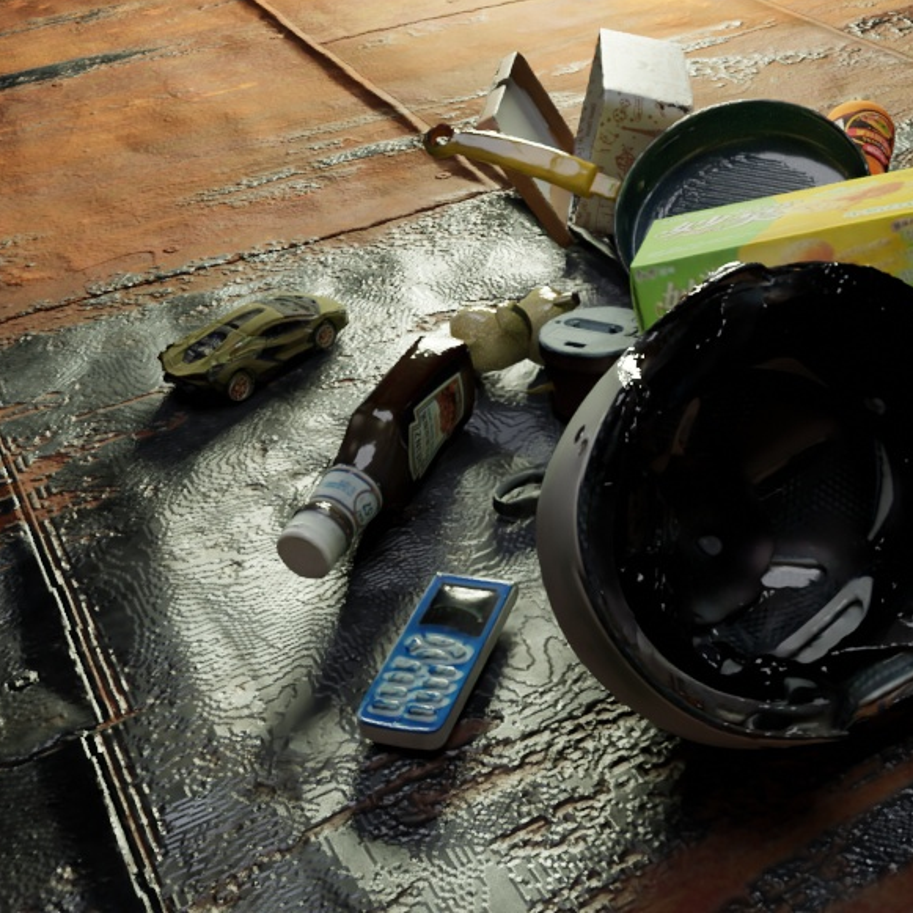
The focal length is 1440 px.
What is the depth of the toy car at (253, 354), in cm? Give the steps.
Endpoints: (174, 388), (337, 300)
Real size ≈ 13.9 cm
Size in the image = √((337 - 174)² + (388 - 300)²) = 185 px
Distance from the camera = focal length × real size / size in the image = 1440 × 13.9 / 185 = 108.2 cm
